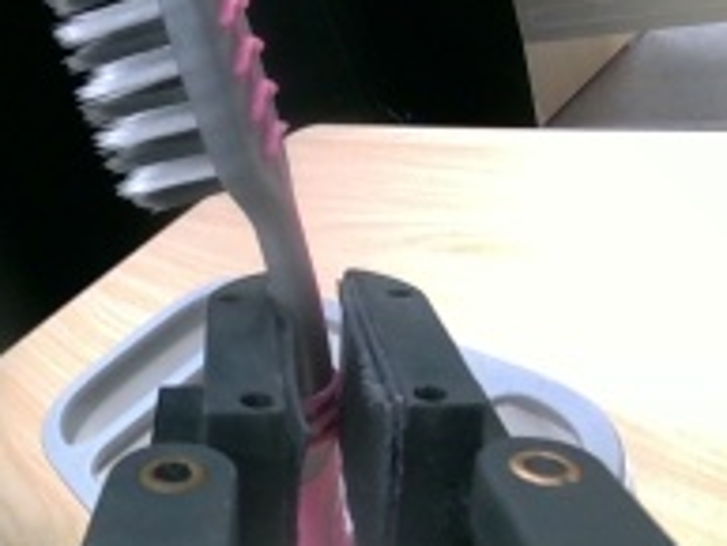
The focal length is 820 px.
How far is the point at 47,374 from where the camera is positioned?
19.43 inches

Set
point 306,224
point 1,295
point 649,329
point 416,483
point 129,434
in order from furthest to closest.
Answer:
point 1,295 → point 306,224 → point 649,329 → point 129,434 → point 416,483

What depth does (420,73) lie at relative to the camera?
59.40 inches

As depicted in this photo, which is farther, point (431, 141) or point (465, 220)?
point (431, 141)

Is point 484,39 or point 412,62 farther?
point 412,62

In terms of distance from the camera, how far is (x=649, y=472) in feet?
0.91

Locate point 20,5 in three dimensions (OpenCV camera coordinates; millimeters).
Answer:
(-527, -414, 1206)

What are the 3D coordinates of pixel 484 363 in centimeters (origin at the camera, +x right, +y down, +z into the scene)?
(2.3, 1.8, 16.8)

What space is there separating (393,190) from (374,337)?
427 mm

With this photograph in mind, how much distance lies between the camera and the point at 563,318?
35.8cm

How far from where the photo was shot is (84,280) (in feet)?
4.41

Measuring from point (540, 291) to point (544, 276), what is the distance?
1.1 centimetres

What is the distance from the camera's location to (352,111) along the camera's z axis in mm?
1584

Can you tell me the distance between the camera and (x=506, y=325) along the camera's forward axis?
1.204 feet

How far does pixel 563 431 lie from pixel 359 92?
4.812 ft

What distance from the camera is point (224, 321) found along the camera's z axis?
0.09 metres

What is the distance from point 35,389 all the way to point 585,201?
33.3 cm

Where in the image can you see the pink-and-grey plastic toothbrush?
(205,50)
